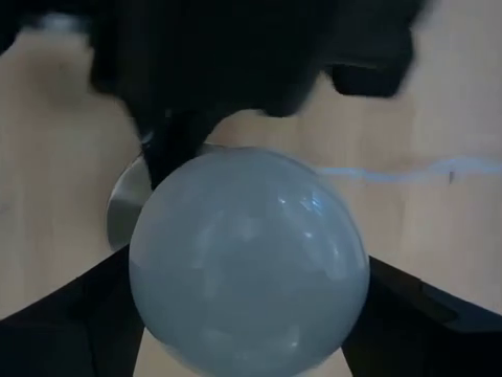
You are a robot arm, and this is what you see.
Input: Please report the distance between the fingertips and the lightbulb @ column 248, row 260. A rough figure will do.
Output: 4 cm.
